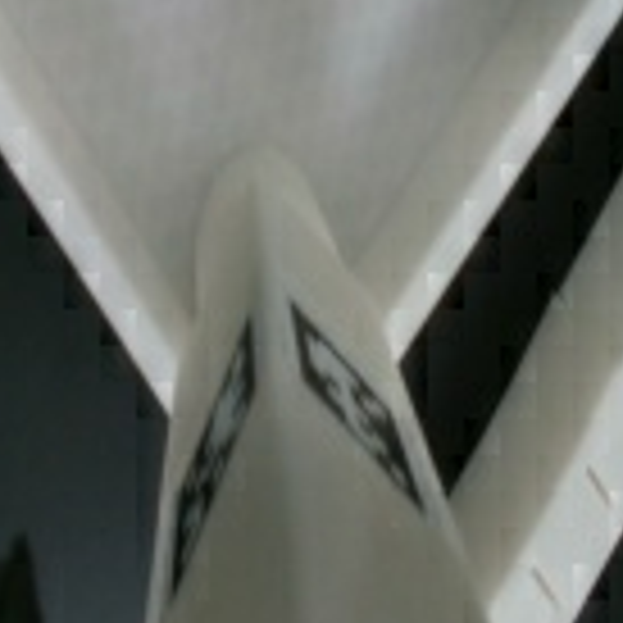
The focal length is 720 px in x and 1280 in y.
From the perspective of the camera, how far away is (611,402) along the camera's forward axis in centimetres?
18.2

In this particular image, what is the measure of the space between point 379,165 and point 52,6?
0.270 feet

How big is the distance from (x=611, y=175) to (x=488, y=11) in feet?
0.15

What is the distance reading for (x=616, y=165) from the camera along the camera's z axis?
0.20 meters

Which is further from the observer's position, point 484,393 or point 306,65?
point 484,393

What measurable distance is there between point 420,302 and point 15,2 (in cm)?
9.9

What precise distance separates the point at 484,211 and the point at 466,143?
0.01 metres

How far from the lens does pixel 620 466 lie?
0.18 metres

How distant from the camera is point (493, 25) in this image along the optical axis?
183mm

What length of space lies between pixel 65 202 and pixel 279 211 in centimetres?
4.5

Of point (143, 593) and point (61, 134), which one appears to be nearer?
point (61, 134)

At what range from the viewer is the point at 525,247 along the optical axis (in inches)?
7.90

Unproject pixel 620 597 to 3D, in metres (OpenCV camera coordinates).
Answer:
(0.096, 0.050, 0.231)

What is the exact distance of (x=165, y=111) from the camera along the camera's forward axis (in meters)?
0.17

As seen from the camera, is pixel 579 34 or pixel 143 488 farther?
pixel 143 488

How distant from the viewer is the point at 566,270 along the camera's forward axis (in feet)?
0.67

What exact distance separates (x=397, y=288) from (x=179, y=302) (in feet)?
0.18

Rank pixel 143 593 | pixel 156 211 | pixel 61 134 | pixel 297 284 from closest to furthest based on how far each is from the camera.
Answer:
pixel 297 284, pixel 61 134, pixel 156 211, pixel 143 593

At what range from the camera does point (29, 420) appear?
7.18 inches

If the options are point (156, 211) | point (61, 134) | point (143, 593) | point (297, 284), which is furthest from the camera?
point (143, 593)

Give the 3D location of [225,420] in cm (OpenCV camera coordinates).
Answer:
(-1.2, 0.8, 9.9)

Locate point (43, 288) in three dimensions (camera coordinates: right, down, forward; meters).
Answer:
(-0.066, -0.003, 0.176)

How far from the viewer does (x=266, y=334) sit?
0.09m
